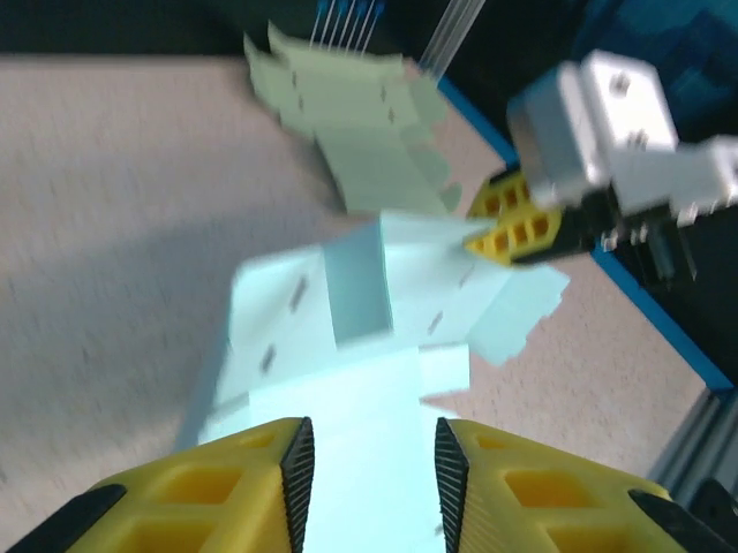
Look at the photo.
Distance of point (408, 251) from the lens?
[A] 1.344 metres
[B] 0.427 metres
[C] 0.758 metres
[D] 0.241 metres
D
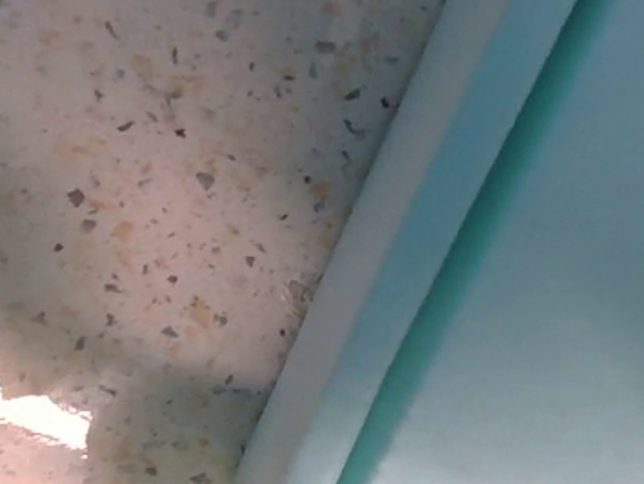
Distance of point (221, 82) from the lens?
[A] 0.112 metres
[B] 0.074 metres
A
